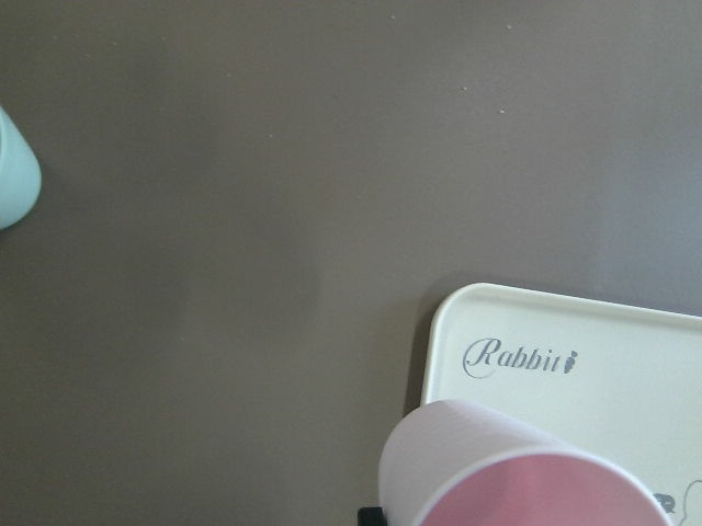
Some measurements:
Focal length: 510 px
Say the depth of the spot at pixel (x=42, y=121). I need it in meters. 0.278
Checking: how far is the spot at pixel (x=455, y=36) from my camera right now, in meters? 0.347
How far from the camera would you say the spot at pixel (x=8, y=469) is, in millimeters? 266
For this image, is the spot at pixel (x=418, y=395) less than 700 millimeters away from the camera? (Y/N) Y
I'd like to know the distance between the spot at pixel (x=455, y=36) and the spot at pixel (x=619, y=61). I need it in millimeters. 136
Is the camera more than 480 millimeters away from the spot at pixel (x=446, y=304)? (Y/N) N
